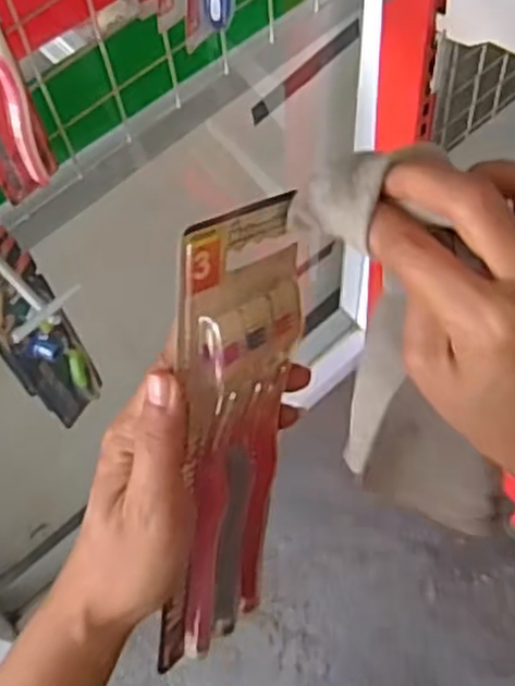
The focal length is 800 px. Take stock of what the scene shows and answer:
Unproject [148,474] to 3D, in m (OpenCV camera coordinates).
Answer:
(-0.042, 0.049, 0.317)

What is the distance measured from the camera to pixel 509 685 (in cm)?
138.0

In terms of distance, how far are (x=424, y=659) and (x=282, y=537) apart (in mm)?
310

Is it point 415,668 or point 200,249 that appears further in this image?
point 415,668

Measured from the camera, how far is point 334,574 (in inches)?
56.67

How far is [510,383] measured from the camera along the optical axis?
28.5 centimetres

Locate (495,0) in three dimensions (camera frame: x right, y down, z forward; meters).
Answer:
(0.202, -0.292, 0.648)

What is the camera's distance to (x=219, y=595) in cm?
38.8

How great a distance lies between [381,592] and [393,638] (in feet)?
0.234

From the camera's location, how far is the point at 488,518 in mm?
434

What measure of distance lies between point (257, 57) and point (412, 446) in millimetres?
697

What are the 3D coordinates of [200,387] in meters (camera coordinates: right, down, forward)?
(-0.023, 0.016, 0.331)

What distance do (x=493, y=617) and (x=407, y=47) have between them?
1.032m

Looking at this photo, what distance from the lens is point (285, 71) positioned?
3.239 feet

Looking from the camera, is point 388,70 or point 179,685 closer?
point 388,70

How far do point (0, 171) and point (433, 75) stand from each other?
494 mm

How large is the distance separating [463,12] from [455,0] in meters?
0.013

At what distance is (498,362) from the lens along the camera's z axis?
0.281 meters

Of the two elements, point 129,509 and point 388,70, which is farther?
point 388,70

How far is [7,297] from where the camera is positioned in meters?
0.537

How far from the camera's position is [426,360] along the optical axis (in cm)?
31.1

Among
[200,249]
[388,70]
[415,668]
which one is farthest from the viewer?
[415,668]

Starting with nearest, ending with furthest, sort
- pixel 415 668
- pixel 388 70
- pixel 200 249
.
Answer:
1. pixel 200 249
2. pixel 388 70
3. pixel 415 668
